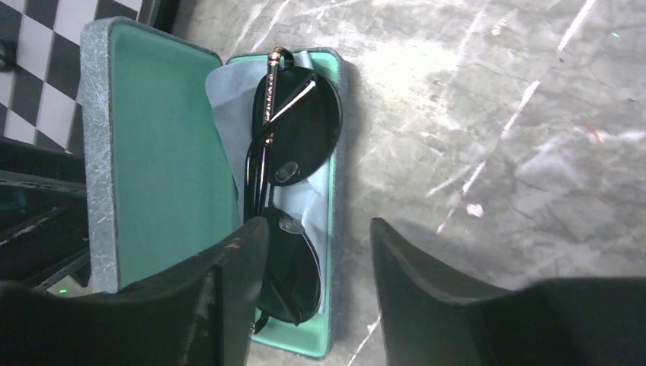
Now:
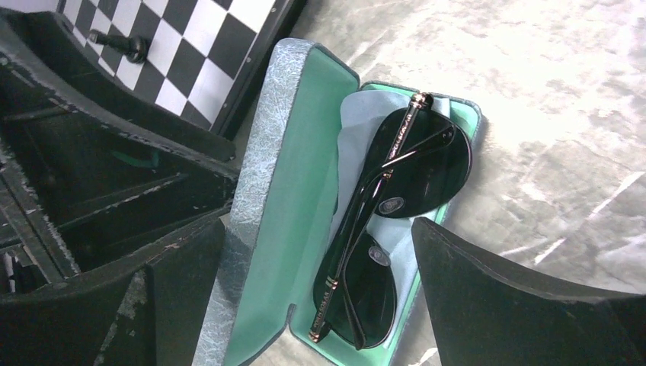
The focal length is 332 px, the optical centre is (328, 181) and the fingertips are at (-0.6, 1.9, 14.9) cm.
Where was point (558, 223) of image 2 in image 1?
[476, 147]
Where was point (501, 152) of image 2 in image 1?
[411, 89]
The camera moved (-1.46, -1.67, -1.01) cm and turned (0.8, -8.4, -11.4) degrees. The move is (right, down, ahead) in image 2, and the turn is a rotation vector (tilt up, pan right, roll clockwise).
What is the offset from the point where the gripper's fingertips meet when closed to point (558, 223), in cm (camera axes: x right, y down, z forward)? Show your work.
Match in image 1: (476, 147)
Lens distortion: small
Corrected for the turn = (476, 147) rotated by (-0.8, 8.4, 11.4) degrees = (542, 186)
Parallax in y = 186 - 223 = -37 px
Pixels from centre = 186 - 181 = 5 px
Depth = (focal length × move down - pixels from centre × move ahead) / parallax = (332 × (-1.67) - 5 × (-1.01)) / (-37) = (-554.44 - (-5.05)) / (-37) = -549.39 / (-37) = 14.8 cm
Right of the camera = (x - centre x) × depth / focal length = (558 - 328) × 14.8 / 332 = 10.3 cm
Down from the camera = (y - centre y) × depth / focal length = (223 - 181) × 14.8 / 332 = 1.9 cm
From the fingertips = (right, down, depth) - fingertips = (10.3, 1.9, 14.8) - (-0.6, 1.9, 14.9) = (10.9, 0.0, -0.1) cm
Would the fingertips close on that exact spot? no
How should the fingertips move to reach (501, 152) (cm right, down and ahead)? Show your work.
Match in image 1: (411, 89)
Lens distortion: small
Corrected for the turn = (411, 89) rotated by (-0.8, 8.4, 11.4) degrees = (482, 113)
Parallax in y = 113 - 152 = -39 px
Pixels from centre = 113 - 181 = -68 px
Depth = (focal length × move down - pixels from centre × move ahead) / parallax = (332 × (-1.67) - (-68) × (-1.01)) / (-39) = (-554.44 - 68.68) / (-39) = -623.12 / (-39) = 16.0 cm
Right of the camera = (x - centre x) × depth / focal length = (501 - 328) × 16.0 / 332 = 8.3 cm
Down from the camera = (y - centre y) × depth / focal length = (152 - 181) × 16.0 / 332 = -1.4 cm
From the fingertips = (right, down, depth) - fingertips = (8.3, -1.4, 16.0) - (-0.6, 1.9, 14.9) = (8.9, -3.3, 1.1) cm
Would the fingertips close on that exact spot? no
